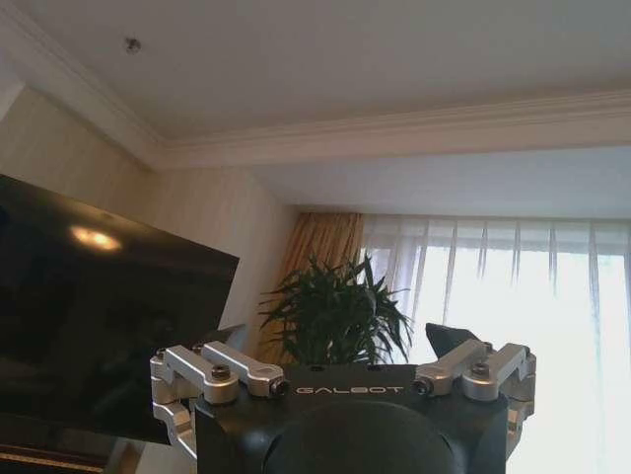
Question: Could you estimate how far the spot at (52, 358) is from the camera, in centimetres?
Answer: Depth: 159.8 centimetres.

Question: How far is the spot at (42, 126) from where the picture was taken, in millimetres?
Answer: Approximately 2157 millimetres.

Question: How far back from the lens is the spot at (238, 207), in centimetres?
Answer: 235.7 centimetres, roughly.

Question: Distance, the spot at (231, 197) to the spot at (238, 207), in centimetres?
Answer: About 7.6 centimetres, straight-line.

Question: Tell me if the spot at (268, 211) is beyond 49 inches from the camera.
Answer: Yes.

